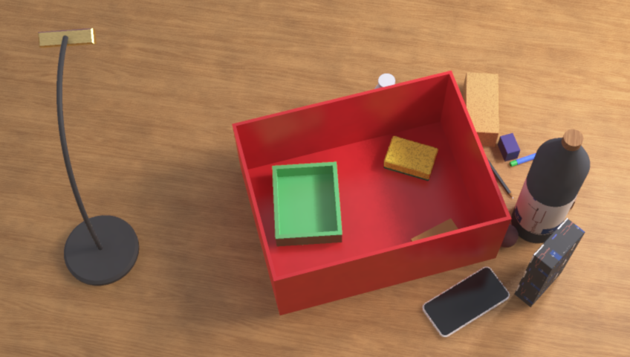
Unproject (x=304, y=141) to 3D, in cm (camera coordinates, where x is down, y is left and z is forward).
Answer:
(-6.8, 1.9, 172.8)

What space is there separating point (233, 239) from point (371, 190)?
270mm

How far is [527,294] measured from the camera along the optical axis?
5.258ft

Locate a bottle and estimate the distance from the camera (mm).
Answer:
(550, 187), 1493 mm

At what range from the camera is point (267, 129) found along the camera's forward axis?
1652 millimetres

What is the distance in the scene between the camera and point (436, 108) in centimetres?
175.1

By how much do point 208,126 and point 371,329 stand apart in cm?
51.2

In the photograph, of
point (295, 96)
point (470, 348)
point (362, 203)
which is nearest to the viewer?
point (470, 348)

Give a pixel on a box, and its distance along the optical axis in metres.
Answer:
(483, 105), 1.757 metres

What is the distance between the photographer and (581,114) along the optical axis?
5.923 ft

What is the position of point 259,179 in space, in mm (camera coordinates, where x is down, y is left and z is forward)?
(2, 104, 1754)

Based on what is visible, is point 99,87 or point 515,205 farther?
point 99,87

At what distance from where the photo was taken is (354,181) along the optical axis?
1747 millimetres

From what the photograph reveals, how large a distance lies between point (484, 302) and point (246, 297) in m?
0.417

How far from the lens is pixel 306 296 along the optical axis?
5.202 ft

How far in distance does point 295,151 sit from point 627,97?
25.90 inches

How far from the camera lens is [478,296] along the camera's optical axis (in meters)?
1.635

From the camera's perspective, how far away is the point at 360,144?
178.3cm

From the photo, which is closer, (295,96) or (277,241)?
(277,241)
